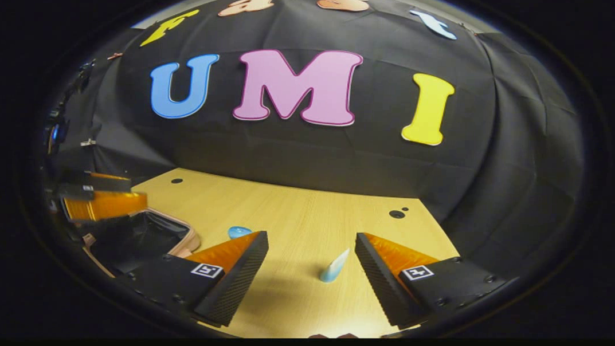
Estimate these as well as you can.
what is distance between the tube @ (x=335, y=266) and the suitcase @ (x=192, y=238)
28.0 centimeters
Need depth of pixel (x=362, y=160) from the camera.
56.1 centimeters
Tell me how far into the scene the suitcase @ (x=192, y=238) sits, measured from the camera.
26.0 centimeters
